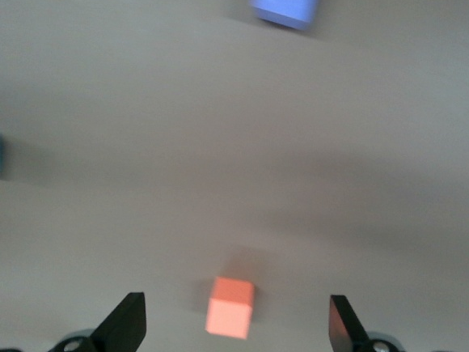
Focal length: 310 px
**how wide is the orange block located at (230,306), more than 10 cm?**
No.

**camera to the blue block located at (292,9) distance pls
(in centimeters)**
About 34.3 cm.

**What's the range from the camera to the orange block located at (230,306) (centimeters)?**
About 47.6 cm.

